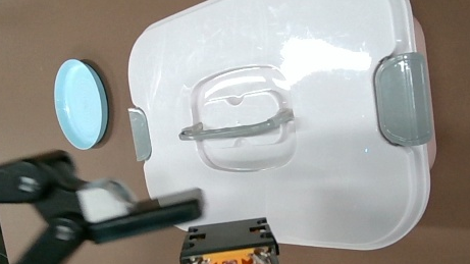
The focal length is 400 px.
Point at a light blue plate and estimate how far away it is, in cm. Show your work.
Pixel: (81, 97)
Edge pixels: (81, 61), (81, 149)
Size in pixels = 149 - 61 = 88 px
Actual size: about 18.1 cm
Distance from the camera = focal length * actual size / size in pixels = 400 * 18.1 / 88 = 82.3 cm
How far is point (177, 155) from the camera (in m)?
0.435
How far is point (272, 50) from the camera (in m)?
0.341
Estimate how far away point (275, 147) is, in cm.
35.7
